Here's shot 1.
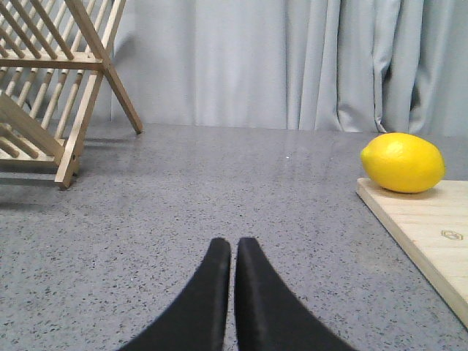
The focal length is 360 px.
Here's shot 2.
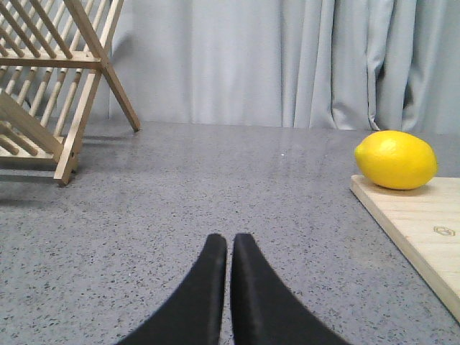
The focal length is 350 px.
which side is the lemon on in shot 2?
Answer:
right
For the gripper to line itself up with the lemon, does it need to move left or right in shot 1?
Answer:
right
